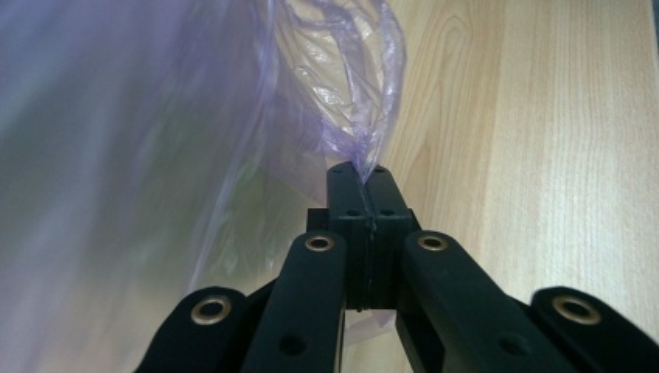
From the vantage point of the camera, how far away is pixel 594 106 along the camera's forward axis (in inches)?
7.78

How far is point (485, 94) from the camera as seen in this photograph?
0.224 m

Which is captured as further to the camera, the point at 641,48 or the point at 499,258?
the point at 641,48

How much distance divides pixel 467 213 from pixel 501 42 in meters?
0.134

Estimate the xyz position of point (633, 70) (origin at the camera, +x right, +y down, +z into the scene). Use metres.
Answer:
(0.181, -0.069, 0.200)

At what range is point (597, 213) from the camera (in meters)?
0.173

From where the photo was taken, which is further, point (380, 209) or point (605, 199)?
point (605, 199)

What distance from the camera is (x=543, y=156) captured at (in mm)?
194

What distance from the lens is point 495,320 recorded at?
0.177 ft

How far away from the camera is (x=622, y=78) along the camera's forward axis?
0.200 meters

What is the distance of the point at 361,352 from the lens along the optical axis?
0.177 metres

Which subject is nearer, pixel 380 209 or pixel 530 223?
pixel 380 209

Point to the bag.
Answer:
[342, 86]

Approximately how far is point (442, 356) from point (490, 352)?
20 millimetres

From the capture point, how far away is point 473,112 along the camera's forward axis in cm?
22.1

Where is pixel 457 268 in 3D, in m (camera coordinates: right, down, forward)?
(0.026, 0.016, 0.067)

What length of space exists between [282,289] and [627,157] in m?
0.210

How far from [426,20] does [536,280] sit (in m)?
0.210
